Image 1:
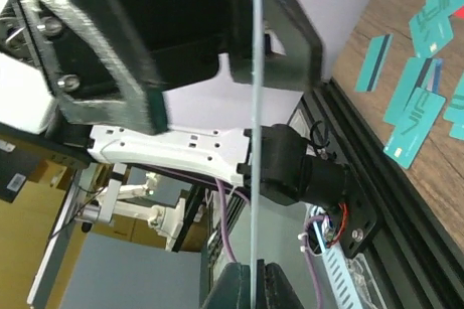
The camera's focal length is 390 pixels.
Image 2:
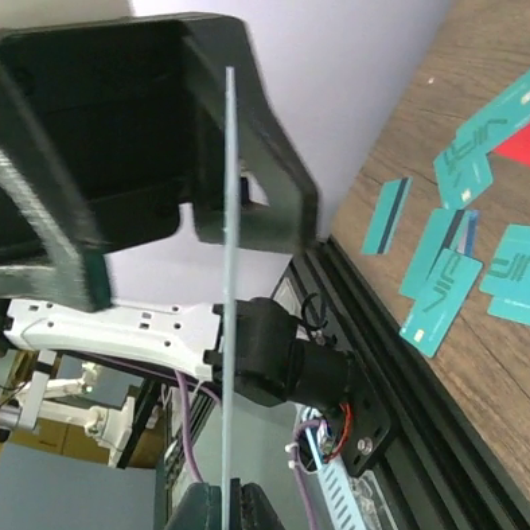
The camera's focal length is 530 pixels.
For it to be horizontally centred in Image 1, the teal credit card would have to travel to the left.
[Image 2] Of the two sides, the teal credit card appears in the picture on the right.
